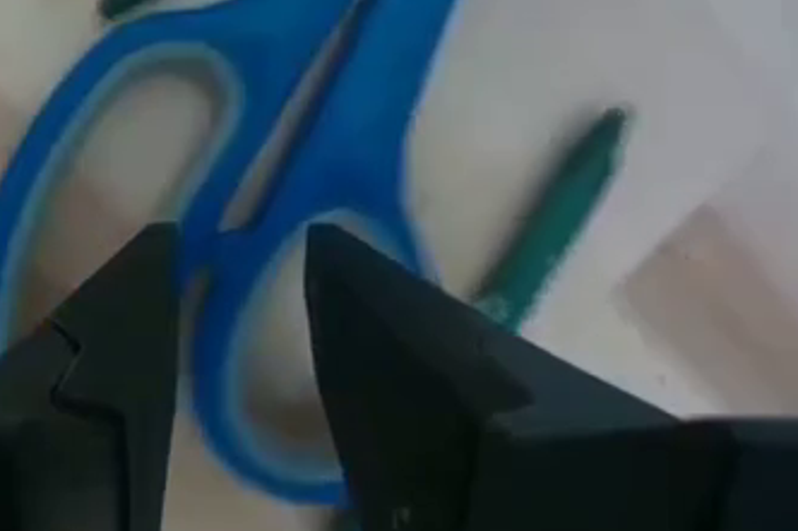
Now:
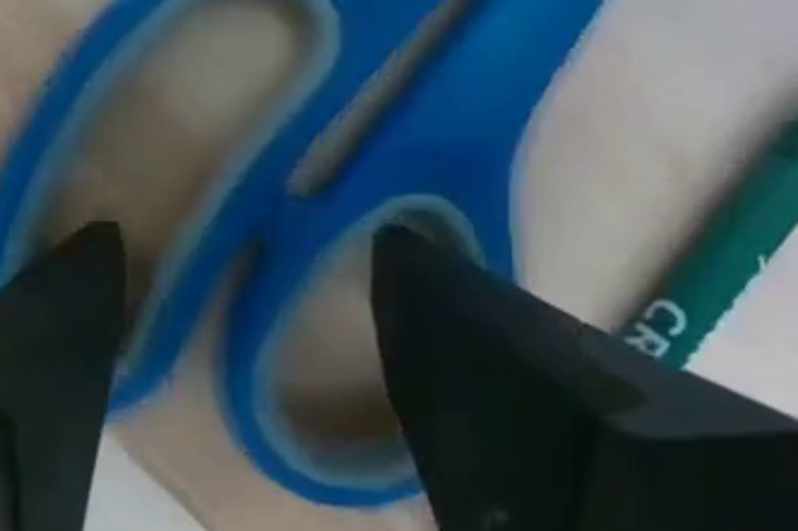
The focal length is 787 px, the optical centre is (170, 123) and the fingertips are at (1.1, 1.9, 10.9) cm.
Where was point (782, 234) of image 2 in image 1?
[567, 236]
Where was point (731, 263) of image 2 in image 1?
[536, 263]
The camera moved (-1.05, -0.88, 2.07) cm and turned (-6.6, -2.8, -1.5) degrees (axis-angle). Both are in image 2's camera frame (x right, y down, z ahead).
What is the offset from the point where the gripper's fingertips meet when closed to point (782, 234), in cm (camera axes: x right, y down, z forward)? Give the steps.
Same point in image 1: (567, 236)
Lens distortion: small
Without the rotation = (567, 236) rotated by (6.6, 2.8, 1.5) degrees = (610, 157)
Shift in x = 610 - 782 = -172 px
Pixels from centre = 610 - 170 = 440 px
Depth = (focal length * move right - pixels from centre * move ahead) / shift = (787 * (-1.05) - 440 * 2.07) / (-172) = (-826.35 - 910.8) / (-172) = -1737.15 / (-172) = 10.1 cm
Right of the camera = (x - centre x) * depth / focal length = (782 - 170) * 10.1 / 787 = 7.9 cm
Down from the camera = (y - centre y) * depth / focal length = (234 - 123) * 10.1 / 787 = 1.4 cm
Offset = (right, down, depth) - fingertips = (7.9, 1.4, 10.1) - (1.1, 1.9, 10.9) = (6.8, -0.5, -0.8) cm
If I closed now, would that point be between the fingertips? no
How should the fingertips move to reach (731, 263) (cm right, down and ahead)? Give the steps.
Same point in image 1: (536, 263)
Lens distortion: small
Without the rotation = (536, 263) rotated by (6.6, 2.8, 1.5) degrees = (575, 183)
Shift in x = 575 - 731 = -156 px
Pixels from centre = 575 - 170 = 405 px
Depth = (focal length * move right - pixels from centre * move ahead) / shift = (787 * (-1.05) - 405 * 2.07) / (-156) = (-826.35 - 838.35) / (-156) = -1664.7 / (-156) = 10.7 cm
Right of the camera = (x - centre x) * depth / focal length = (731 - 170) * 10.7 / 787 = 7.6 cm
Down from the camera = (y - centre y) * depth / focal length = (263 - 123) * 10.7 / 787 = 1.9 cm
Offset = (right, down, depth) - fingertips = (7.6, 1.9, 10.7) - (1.1, 1.9, 10.9) = (6.5, 0.0, -0.2) cm
If I closed now, would that point be between the fingertips? no
